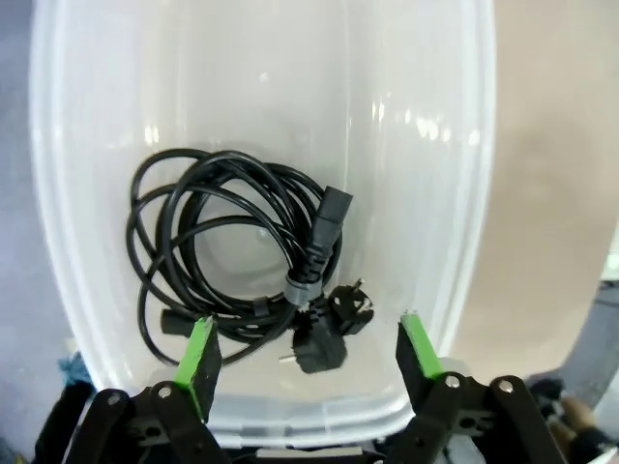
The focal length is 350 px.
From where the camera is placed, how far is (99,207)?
7.01 inches

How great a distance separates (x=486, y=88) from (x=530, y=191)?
19.6 centimetres

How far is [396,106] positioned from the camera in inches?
9.40

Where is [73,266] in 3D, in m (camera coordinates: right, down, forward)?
(-0.124, 0.015, 0.157)

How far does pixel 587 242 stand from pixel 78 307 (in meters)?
0.480

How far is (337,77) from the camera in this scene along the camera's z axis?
232 mm

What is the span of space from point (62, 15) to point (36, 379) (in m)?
2.018

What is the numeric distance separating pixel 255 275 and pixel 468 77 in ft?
0.681

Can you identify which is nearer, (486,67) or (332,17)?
(486,67)

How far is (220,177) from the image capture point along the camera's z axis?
215mm

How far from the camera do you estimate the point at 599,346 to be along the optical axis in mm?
1652

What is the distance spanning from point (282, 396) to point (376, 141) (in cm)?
19.7

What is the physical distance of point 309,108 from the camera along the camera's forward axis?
0.238m

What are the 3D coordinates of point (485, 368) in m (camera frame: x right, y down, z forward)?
(0.210, 0.154, 0.360)

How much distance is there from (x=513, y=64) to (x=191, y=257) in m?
0.309

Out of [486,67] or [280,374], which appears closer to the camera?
[486,67]

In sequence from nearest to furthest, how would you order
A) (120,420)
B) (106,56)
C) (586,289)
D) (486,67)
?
(120,420), (486,67), (106,56), (586,289)

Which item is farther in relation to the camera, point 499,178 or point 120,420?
point 499,178

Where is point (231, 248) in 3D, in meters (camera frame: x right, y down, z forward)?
(-0.059, 0.008, 0.267)

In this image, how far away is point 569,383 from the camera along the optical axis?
1.710 metres

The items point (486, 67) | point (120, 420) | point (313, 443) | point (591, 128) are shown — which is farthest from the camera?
point (591, 128)

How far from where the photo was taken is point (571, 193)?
0.962 feet

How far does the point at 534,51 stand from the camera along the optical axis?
0.239 m
